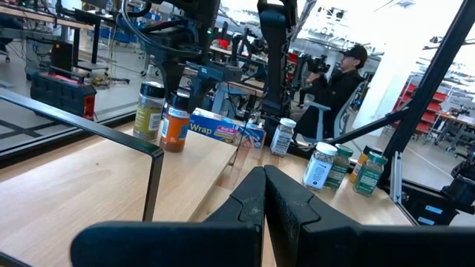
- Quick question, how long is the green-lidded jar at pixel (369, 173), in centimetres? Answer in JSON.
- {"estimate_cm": 10.9}
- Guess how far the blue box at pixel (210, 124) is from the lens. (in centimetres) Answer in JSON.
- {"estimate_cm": 67.2}
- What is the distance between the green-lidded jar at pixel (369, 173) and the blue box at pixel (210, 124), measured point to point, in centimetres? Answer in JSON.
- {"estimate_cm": 43.8}
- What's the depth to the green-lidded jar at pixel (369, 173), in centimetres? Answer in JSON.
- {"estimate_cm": 61.0}
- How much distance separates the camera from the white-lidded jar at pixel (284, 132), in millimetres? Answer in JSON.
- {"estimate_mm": 682}
